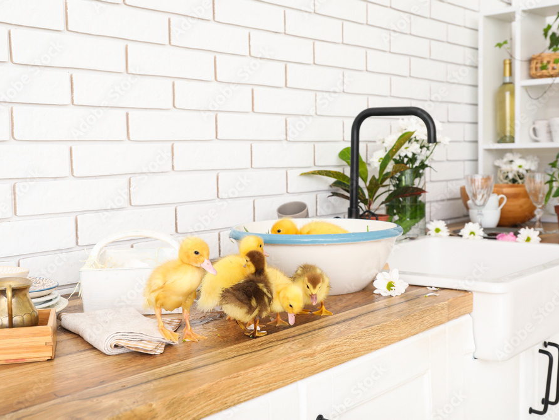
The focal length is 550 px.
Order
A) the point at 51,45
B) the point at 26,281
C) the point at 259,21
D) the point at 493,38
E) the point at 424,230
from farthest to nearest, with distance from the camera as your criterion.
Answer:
1. the point at 493,38
2. the point at 424,230
3. the point at 259,21
4. the point at 51,45
5. the point at 26,281

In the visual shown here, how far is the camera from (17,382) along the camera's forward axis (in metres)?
0.63

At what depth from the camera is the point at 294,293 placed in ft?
2.49

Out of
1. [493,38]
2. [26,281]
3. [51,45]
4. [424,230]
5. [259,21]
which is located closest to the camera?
[26,281]

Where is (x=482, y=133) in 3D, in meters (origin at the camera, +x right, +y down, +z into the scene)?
(0.84, -0.32, 2.26)

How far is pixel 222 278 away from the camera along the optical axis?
80cm

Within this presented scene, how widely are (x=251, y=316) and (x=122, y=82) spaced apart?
2.26 ft

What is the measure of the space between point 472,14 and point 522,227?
92cm

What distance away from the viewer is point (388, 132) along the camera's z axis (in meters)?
1.91

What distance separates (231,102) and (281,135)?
20 cm

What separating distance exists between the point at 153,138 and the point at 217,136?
0.19m

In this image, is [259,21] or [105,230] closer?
[105,230]

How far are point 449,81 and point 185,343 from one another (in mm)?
1752

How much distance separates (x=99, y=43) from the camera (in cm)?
115

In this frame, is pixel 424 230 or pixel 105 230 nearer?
pixel 105 230

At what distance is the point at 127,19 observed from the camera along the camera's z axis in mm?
1192

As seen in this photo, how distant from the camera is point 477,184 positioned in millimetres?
1837

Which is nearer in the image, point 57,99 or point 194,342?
point 194,342

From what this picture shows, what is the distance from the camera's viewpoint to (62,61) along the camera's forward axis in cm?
109

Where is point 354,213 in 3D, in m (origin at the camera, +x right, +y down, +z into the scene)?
(0.19, 0.01, 1.41)

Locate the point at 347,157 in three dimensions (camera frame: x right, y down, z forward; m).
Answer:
(0.21, -0.16, 1.67)

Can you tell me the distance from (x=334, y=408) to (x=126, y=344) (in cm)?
31

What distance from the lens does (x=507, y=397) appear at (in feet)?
3.82
